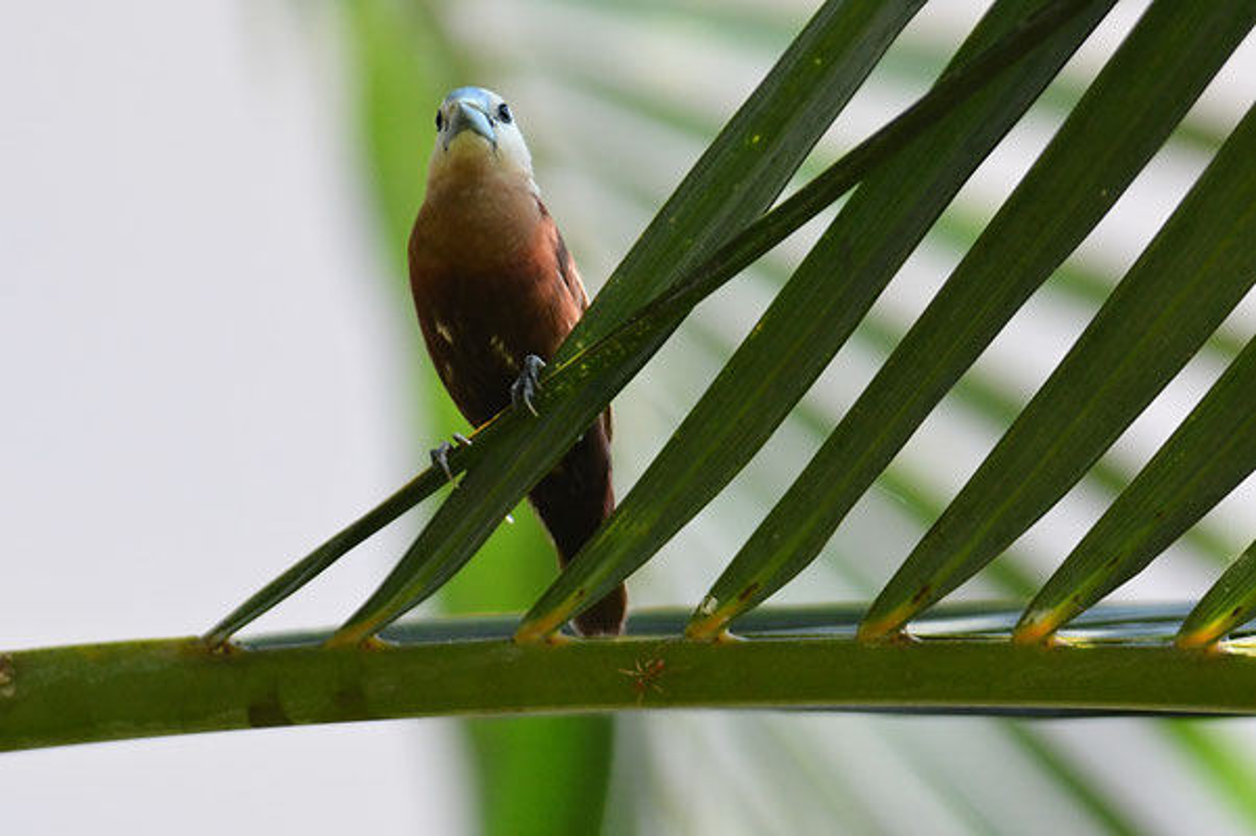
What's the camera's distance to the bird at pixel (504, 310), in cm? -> Approximately 50.1 cm
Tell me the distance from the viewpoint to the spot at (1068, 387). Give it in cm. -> Approximately 33.3 cm
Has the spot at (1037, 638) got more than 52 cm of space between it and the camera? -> No
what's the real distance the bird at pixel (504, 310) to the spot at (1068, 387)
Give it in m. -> Approximately 0.185 m
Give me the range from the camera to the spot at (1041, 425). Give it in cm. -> Approximately 33.5 cm
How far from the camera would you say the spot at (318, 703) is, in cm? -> Approximately 34.9 cm
